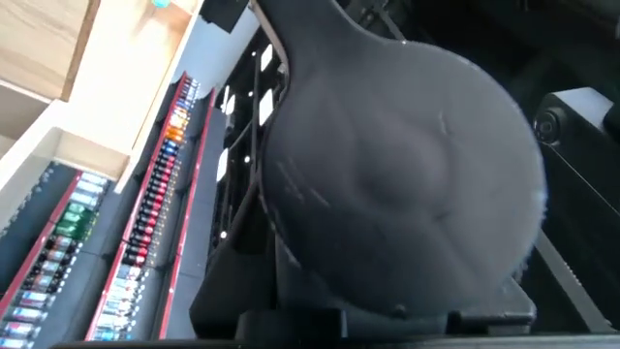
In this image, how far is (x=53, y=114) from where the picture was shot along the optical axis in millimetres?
648

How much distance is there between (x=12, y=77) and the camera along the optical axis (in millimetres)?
634

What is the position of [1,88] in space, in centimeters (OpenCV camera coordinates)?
(-62.8, -17.2, 63.7)

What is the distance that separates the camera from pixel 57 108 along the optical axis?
665 mm

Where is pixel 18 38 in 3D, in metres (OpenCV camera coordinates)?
(-0.550, -0.255, 0.592)

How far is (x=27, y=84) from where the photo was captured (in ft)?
2.13

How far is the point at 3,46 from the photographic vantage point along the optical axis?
59.7 centimetres

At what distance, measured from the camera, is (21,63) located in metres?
0.62

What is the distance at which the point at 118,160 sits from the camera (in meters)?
0.83

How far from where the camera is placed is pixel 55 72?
0.64 m

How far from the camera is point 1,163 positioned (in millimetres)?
521

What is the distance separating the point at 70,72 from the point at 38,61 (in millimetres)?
53

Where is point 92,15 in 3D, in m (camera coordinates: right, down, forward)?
(-0.411, -0.297, 0.591)
